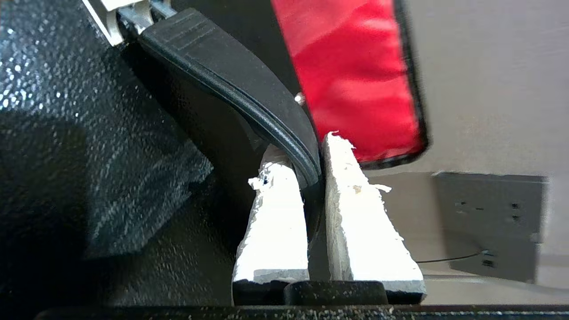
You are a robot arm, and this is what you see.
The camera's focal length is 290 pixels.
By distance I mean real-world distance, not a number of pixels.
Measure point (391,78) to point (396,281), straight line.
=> 23.1 centimetres.
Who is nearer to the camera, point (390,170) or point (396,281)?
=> Point (396,281).
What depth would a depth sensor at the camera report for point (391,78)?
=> 26.0 centimetres.
